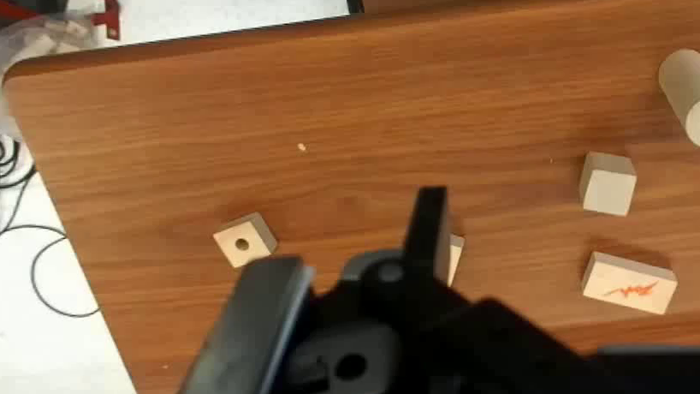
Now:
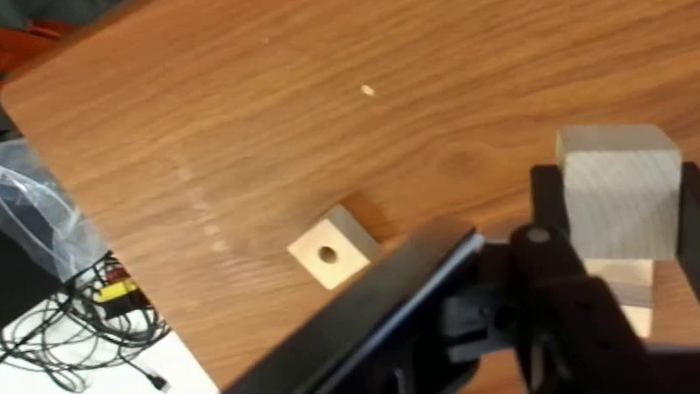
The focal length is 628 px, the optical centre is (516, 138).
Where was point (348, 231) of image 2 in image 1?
[261, 231]
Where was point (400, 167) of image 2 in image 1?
[308, 197]
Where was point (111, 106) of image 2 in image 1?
[102, 113]
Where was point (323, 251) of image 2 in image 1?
[239, 241]
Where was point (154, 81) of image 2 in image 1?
[145, 105]
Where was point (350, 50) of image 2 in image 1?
[297, 121]
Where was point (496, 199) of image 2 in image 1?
[366, 228]
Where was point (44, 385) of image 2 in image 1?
out of view
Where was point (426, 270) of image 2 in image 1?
on the gripper
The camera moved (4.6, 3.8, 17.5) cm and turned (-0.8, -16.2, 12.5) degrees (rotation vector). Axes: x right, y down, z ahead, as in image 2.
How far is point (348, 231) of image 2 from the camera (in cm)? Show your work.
Same point in image 1: (261, 231)
Lens distortion: small
With the camera's turn undone = (261, 231) rotated by (0.8, 16.2, -12.5) degrees = (473, 247)
Shift in x = 473 - 348 = 125 px
Pixels from centre = 473 - 516 = -43 px
Depth = (focal length · move right - pixels from centre · move ahead) / shift = (628 · 4.6 - (-43) · 17.5) / 125 = (2888.8 - (-752.5)) / 125 = 3641.3 / 125 = 29.1 cm
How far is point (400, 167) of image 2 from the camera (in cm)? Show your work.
Same point in image 1: (308, 197)
Lens distortion: small
With the camera's turn undone = (308, 197) rotated by (0.8, 16.2, -12.5) degrees = (507, 208)
Shift in x = 507 - 400 = 107 px
Pixels from centre = 507 - 516 = -9 px
Depth = (focal length · move right - pixels from centre · move ahead) / shift = (628 · 4.6 - (-9) · 17.5) / 107 = (2888.8 - (-157.5)) / 107 = 3046.3 / 107 = 28.5 cm
